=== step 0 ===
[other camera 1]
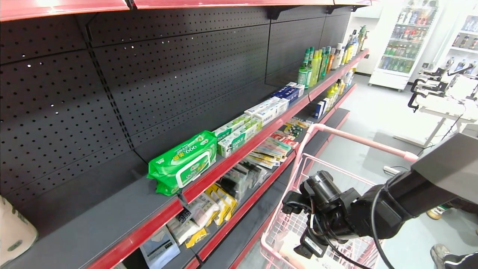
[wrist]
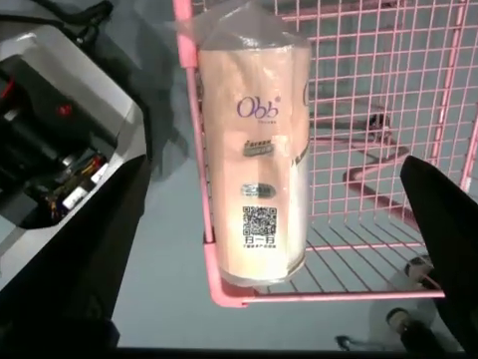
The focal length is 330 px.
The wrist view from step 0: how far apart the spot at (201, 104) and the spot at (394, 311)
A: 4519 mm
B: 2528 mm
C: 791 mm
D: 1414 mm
D
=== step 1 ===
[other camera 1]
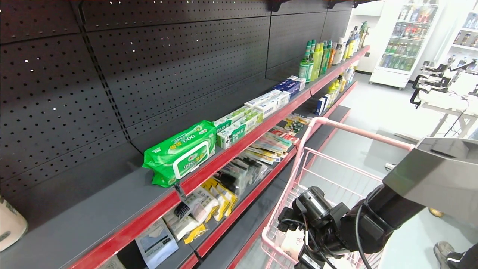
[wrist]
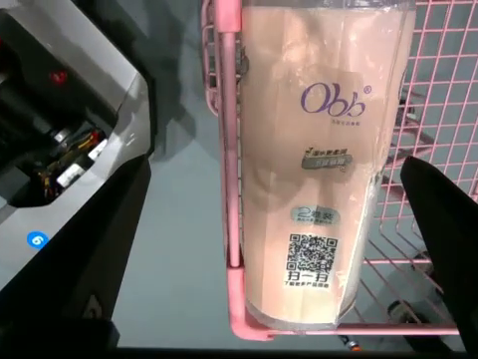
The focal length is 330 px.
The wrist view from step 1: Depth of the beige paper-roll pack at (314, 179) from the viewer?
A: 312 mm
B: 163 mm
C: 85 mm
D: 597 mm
B
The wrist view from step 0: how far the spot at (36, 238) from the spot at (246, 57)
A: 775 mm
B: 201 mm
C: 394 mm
A
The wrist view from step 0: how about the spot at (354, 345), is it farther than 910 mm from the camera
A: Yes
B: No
A
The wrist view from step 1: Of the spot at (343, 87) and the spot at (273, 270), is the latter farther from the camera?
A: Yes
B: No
A
